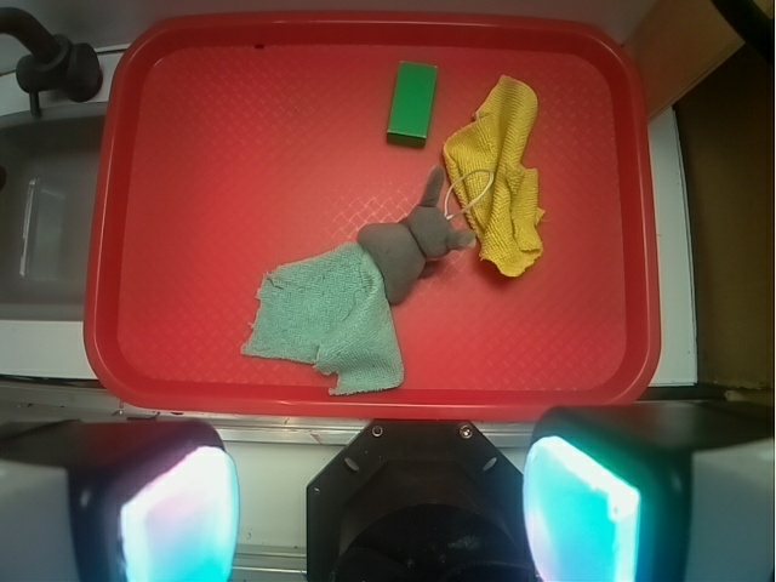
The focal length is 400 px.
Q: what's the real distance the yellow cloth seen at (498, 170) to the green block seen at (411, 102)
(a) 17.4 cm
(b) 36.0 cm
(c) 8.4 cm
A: (c)
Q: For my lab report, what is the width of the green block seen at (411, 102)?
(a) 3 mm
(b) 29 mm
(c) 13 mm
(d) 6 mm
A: (b)
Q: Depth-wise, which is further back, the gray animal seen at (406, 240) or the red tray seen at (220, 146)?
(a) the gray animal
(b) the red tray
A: (b)
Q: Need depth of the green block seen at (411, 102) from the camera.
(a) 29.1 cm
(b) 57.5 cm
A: (a)
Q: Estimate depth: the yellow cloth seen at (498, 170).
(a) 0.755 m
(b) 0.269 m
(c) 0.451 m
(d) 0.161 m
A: (b)
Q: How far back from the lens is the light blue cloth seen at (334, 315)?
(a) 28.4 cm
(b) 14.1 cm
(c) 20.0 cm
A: (a)
